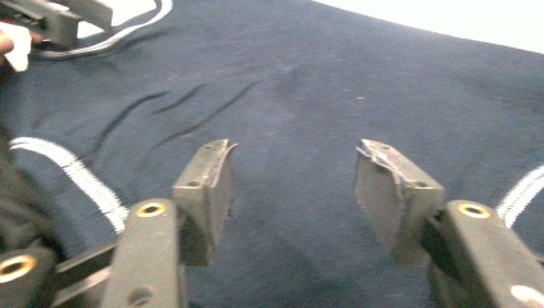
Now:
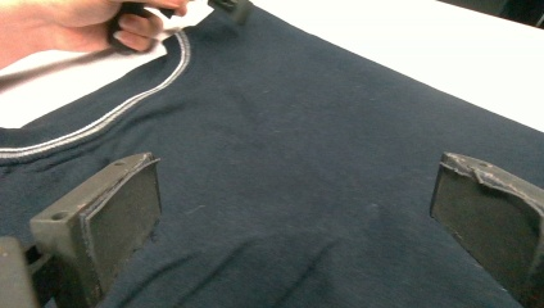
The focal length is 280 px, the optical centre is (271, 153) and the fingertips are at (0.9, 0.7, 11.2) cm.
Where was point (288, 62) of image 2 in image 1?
[244, 5]
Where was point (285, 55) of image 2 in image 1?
[242, 2]
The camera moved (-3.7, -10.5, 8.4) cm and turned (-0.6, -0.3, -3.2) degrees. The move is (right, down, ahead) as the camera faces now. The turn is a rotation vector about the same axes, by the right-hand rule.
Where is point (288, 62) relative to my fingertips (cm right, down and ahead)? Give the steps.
Match in image 1: (244, 5)
Lens distortion: small
Without the rotation = (244, 5) rotated by (0.6, 0.3, 3.2) degrees = (254, 0)
Shift in y = 0 - 62 = -62 px
Pixels from centre = 0 - 153 = -153 px
Depth = (focal length * move down - pixels from centre * move ahead) / shift = (280 * (-10.5) - (-153) * 8.4) / (-62) = (-2940 - (-1285.2)) / (-62) = -1654.8 / (-62) = 26.7 cm
Right of the camera = (x - centre x) * depth / focal length = (288 - 271) * 26.7 / 280 = 1.6 cm
Down from the camera = (y - centre y) * depth / focal length = (62 - 153) * 26.7 / 280 = -8.7 cm
From the fingertips = (right, down, depth) - fingertips = (1.6, -8.7, 26.7) - (0.9, 0.7, 11.2) = (0.7, -9.4, 15.5) cm
Between the fingers? no
